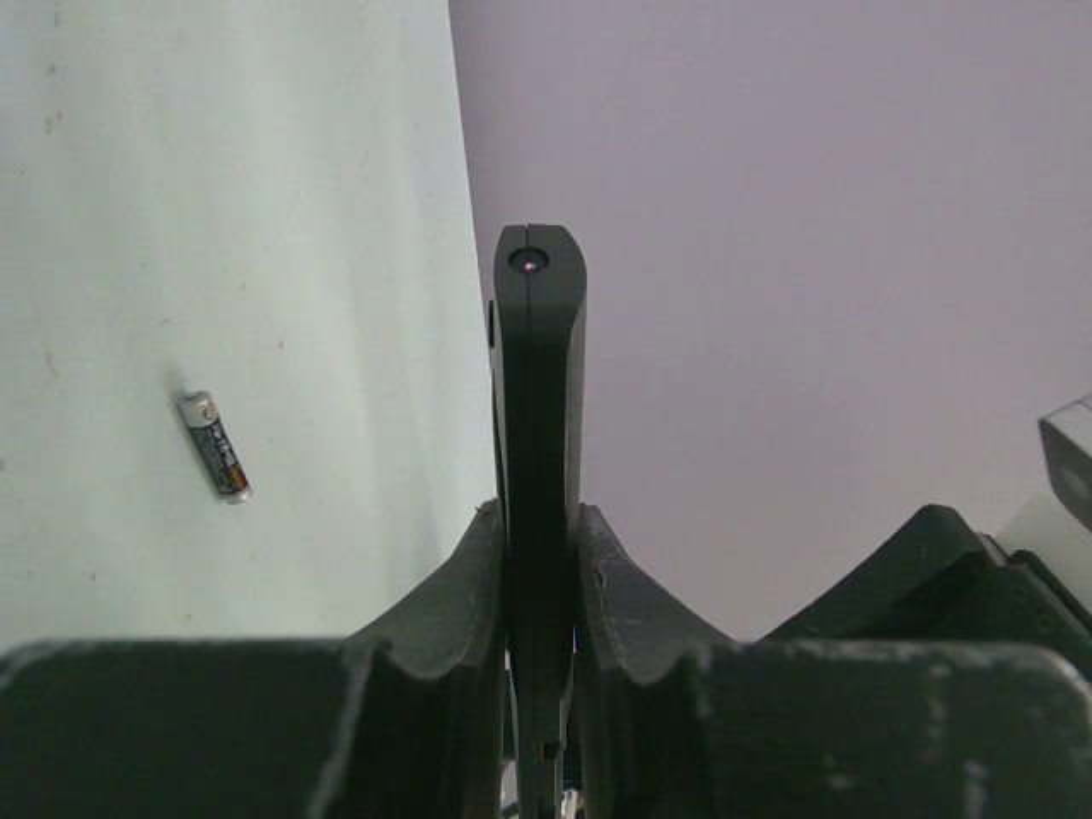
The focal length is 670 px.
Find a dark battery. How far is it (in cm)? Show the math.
Position in the image: (198, 410)
Edges: (190, 393), (239, 502)
Size in the image = sqrt((239 - 190)**2 + (502 - 393)**2) = 120 px
True size ~ 4.2 cm
Depth = focal length * true size / size in the image = 670 * 4.2 / 120 = 23.4 cm
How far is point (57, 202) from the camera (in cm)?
17.4
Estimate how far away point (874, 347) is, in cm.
67.3
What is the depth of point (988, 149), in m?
0.611
